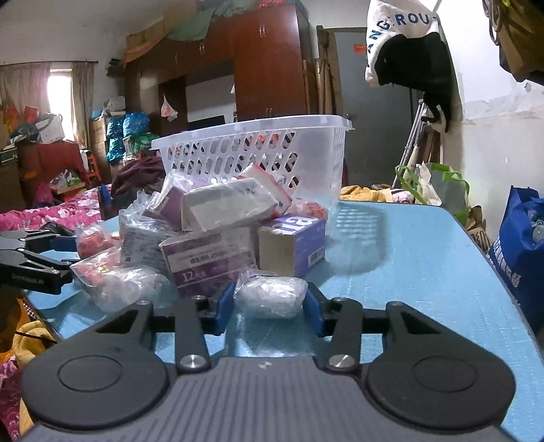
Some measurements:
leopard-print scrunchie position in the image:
Not in frame
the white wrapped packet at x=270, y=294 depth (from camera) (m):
0.12
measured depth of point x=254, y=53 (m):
2.22
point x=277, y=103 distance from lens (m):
2.36
